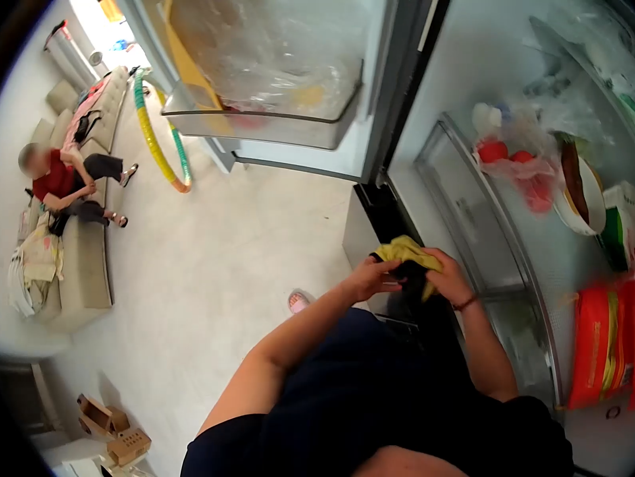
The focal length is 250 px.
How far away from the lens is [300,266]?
57.42 inches

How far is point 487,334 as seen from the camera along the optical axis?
0.33 metres

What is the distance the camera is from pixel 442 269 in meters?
0.42

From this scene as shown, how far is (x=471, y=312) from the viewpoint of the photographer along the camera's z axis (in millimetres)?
360

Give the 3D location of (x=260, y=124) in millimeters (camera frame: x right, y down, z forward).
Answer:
(-76, -145, 285)

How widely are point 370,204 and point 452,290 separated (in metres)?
0.33

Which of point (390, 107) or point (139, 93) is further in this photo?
point (139, 93)

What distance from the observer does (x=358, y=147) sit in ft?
1.53

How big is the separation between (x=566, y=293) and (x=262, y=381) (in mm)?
549

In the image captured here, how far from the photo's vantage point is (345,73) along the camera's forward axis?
0.712 ft

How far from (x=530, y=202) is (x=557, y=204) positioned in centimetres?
9.7

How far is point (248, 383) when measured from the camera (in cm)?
26.0

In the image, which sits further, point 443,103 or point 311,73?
point 443,103

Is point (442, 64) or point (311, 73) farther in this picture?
point (442, 64)

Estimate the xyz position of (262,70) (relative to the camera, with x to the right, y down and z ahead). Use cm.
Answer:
(-6.6, -18.6, 22.1)

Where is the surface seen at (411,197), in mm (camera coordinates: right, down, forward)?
(232, -102, 569)

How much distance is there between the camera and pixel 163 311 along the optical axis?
53.86 inches

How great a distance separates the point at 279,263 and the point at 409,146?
1.11 metres

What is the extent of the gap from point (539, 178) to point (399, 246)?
308 mm

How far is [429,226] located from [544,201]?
0.967 feet

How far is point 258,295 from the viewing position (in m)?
1.40

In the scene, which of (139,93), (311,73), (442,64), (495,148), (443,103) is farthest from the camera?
(139,93)

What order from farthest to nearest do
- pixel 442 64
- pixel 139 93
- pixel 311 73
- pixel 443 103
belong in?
pixel 139 93, pixel 443 103, pixel 442 64, pixel 311 73
